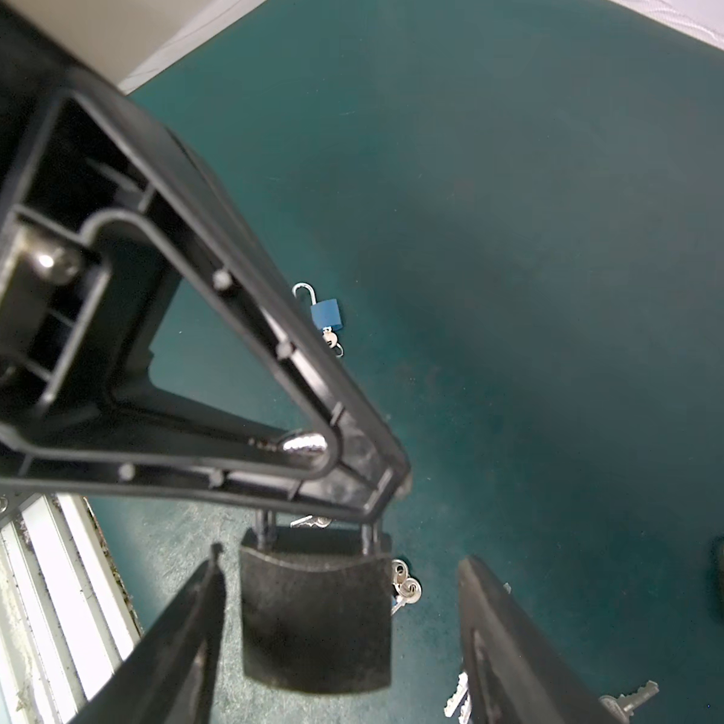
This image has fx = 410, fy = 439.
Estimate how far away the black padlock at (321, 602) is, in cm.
8.2
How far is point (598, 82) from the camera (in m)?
0.421
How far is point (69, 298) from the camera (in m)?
0.068
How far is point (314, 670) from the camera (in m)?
0.081
